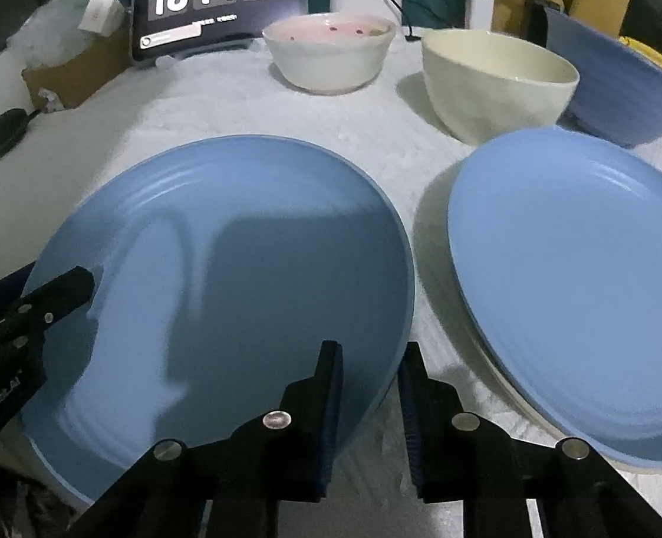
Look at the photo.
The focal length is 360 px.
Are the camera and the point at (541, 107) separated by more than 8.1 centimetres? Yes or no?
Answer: yes
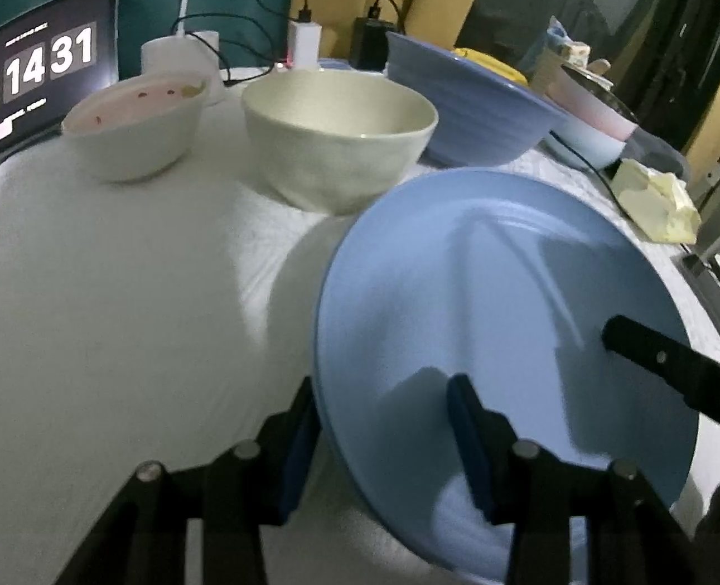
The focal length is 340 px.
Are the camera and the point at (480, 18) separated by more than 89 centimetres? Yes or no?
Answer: no
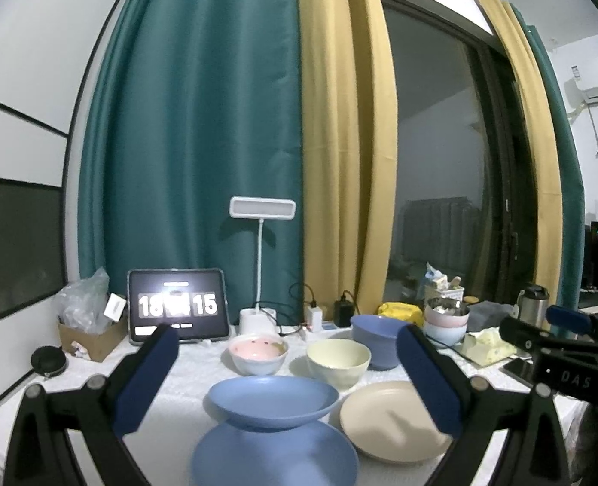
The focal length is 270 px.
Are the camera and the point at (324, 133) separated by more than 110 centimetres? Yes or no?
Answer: no
